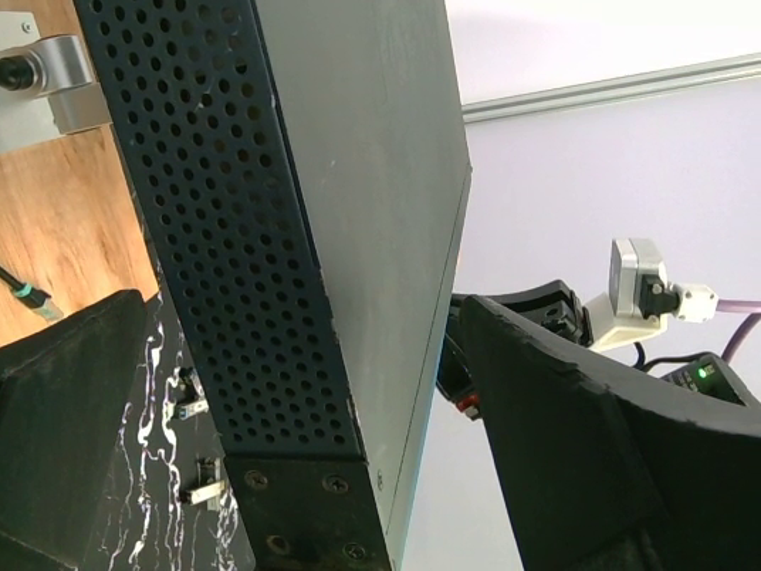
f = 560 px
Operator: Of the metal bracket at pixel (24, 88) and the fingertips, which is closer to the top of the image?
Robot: The metal bracket at pixel (24, 88) is nearer the top of the image than the fingertips.
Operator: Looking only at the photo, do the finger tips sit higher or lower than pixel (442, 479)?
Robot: The finger tips are higher in the photo.
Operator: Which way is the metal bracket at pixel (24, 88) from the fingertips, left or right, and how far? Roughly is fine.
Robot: Around 0.20 meters to the left.
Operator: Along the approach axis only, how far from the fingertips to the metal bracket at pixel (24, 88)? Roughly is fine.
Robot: 0.24 meters in the pointing direction.
